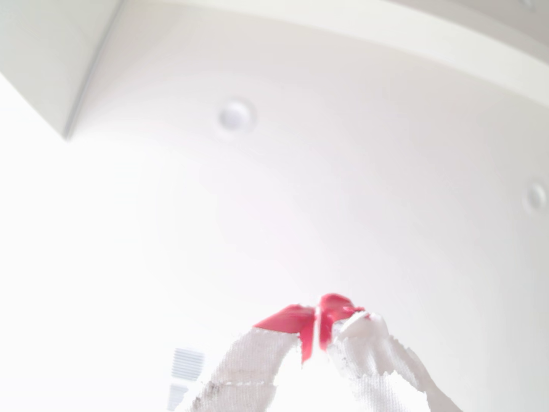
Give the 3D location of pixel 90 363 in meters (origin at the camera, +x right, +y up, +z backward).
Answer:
(-0.219, -0.187, -0.494)

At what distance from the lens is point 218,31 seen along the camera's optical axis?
0.533 meters

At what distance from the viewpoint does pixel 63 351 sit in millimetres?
496

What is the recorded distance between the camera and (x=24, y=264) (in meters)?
0.507

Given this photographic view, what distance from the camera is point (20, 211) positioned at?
1.686 feet

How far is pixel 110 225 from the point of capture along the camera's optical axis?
20.16 inches

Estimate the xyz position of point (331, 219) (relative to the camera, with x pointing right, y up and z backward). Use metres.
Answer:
(0.062, -0.015, -0.516)

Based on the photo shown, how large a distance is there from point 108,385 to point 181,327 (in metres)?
0.122

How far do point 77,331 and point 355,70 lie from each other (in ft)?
1.492

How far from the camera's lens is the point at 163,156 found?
520 millimetres

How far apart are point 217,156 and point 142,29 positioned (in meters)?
0.196

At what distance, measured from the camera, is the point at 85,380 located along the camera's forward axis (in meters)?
0.492

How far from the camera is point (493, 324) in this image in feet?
1.651

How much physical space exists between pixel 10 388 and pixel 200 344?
0.958ft

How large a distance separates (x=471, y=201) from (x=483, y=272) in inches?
3.43

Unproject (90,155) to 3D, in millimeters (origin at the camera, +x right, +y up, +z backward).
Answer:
(-218, 61, -519)

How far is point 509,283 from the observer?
1.673 feet

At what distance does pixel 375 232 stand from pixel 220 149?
19.5cm
